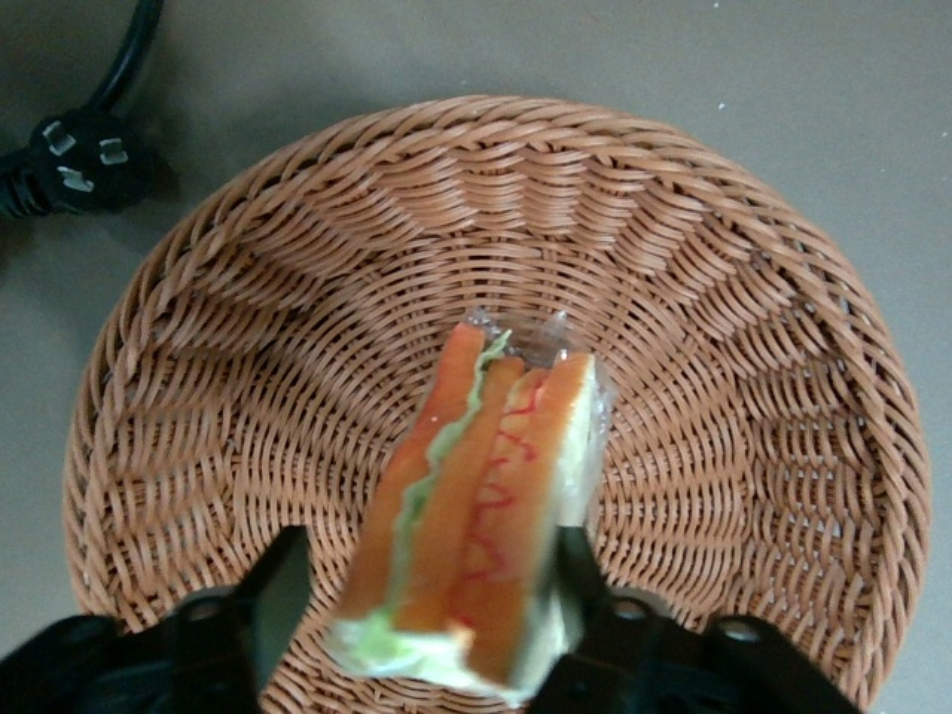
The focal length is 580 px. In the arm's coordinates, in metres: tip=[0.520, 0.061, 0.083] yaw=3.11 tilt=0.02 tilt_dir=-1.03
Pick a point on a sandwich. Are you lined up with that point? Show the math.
Sandwich: at (484, 513)
Going straight down, the gripper lands at: (437, 549)
Error right in the image ≈ 0.013 m
Error up in the image ≈ 0.018 m
Image right, in the arm's axes = (cos(yaw), sin(yaw)) = (cos(3.11), sin(3.11)) = (-1.000, 0.032)
Image up, in the arm's axes = (-sin(yaw), cos(yaw)) = (-0.032, -1.000)
Move = error right · image right + error up · image up = 0.013 · (-1.000, 0.032) + 0.018 · (-0.032, -1.000) = (-0.014, -0.018) m
Target = tip + move = (0.520, 0.061) + (-0.014, -0.018) = (0.506, 0.043) m
Distance to move = √((-0.014)² + (-0.018)²) = 0.023 m
Lined up (within 0.02 m)? 0.023 ≥ 0.02, so no
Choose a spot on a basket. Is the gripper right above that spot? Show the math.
Basket: at (223, 387)
Going straight down, the gripper lands at: (437, 549)
Error right in the image ≈ -0.087 m
Error up in the image ≈ 0.034 m
Image right, in the arm's axes = (cos(yaw), sin(yaw)) = (cos(3.11), sin(3.11)) = (-1.000, 0.032)
Image up, in the arm's axes = (-sin(yaw), cos(yaw)) = (-0.032, -1.000)
Move = error right · image right + error up · image up = -0.087 · (-1.000, 0.032) + 0.034 · (-0.032, -1.000) = (0.086, -0.037) m
Target = tip + move = (0.520, 0.061) + (0.086, -0.037) = (0.606, 0.024) m
Distance to move = √(0.086² + (-0.037)²) = 0.094 m
Lined up (within 0.02 m)? 0.094 ≥ 0.02, so no
